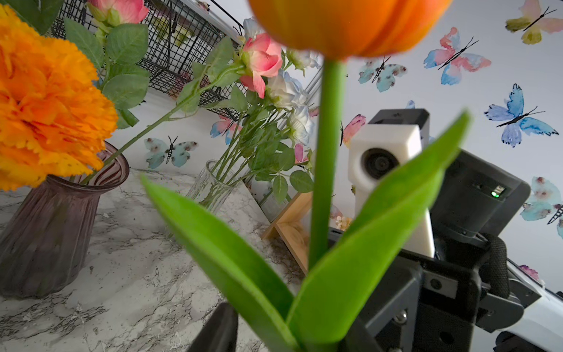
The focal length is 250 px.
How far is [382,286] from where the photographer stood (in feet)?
0.381

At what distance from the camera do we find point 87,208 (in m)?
0.313

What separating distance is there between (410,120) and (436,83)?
75.7 cm

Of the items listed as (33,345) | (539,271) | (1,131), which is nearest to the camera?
(1,131)

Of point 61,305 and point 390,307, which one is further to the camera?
point 61,305

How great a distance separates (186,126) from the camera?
688 mm

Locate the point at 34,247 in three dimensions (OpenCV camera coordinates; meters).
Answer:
(-0.300, 0.081, 0.301)

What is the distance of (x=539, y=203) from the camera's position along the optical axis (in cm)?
56.9

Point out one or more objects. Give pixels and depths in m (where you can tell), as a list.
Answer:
- clear vase (211, 186)
- purple vase (42, 224): 0.293 m

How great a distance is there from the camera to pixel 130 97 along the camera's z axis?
1.051 feet

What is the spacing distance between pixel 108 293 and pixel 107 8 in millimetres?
395

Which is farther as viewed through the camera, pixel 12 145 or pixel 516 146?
pixel 516 146

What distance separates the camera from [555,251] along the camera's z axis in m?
0.549

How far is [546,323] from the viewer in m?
0.225

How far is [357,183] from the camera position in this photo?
0.403ft

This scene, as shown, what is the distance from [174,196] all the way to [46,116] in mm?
99

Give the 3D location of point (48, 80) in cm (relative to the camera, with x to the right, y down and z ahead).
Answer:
(-10.9, -4.2, 11.6)

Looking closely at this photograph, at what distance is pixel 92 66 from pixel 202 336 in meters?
0.151
